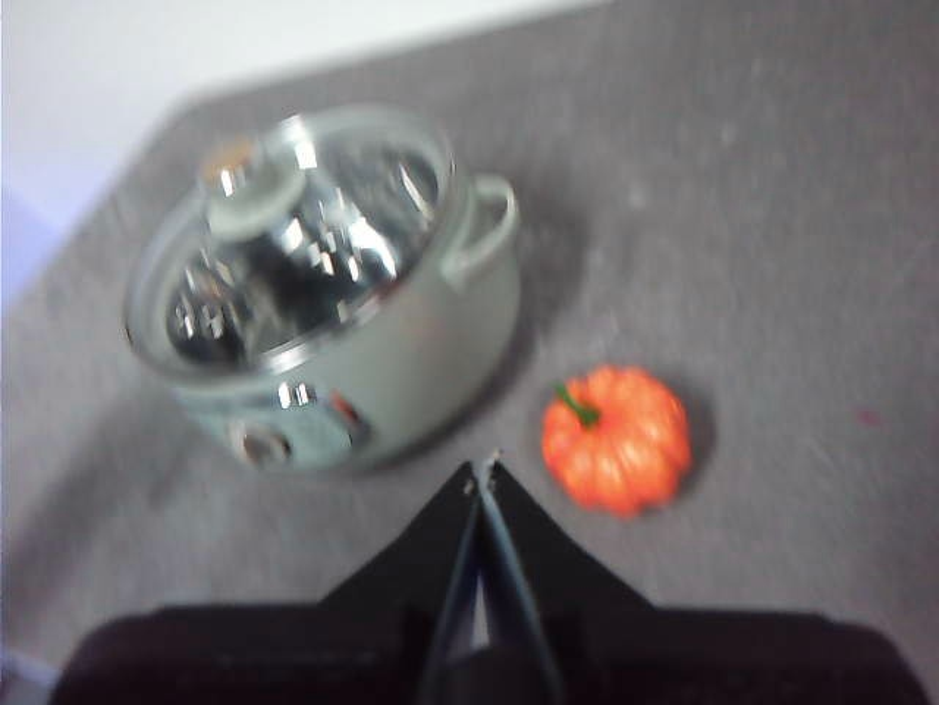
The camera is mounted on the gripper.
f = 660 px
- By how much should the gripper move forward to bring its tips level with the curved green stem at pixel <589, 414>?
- 20.3 centimetres.
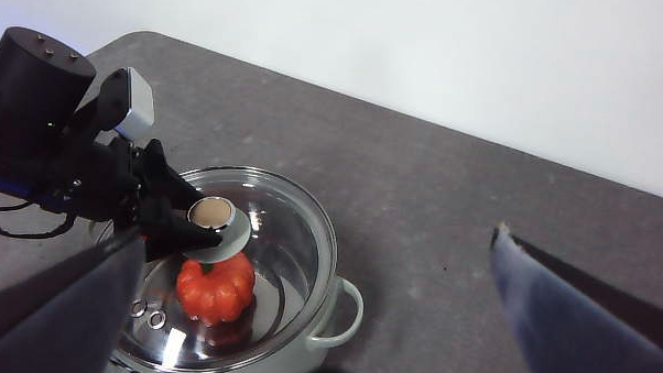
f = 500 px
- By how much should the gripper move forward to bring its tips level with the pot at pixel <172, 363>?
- 20.0 centimetres.
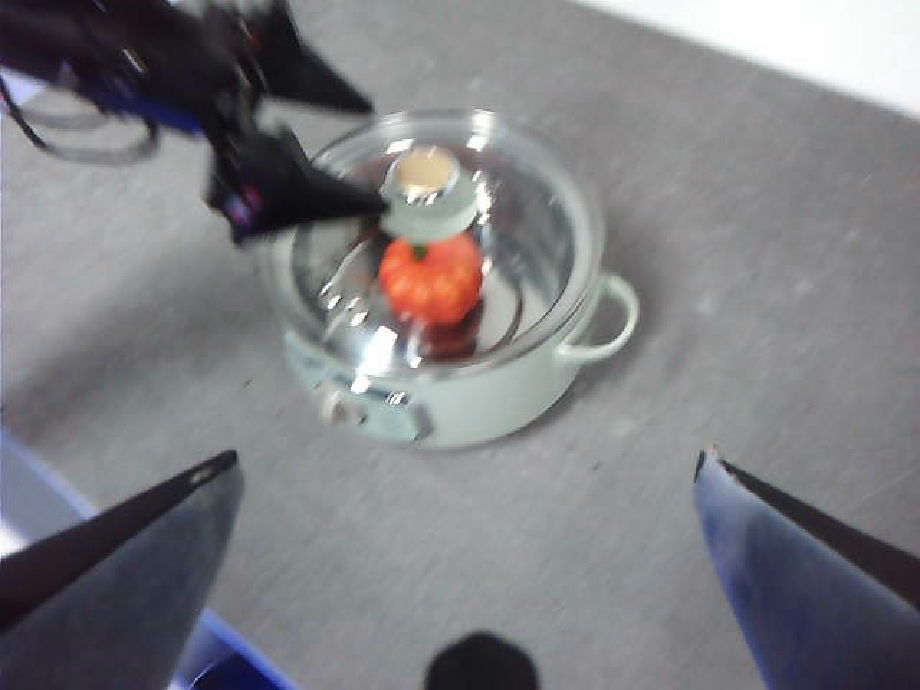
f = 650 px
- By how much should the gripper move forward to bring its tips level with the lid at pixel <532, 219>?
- 41.1 centimetres.
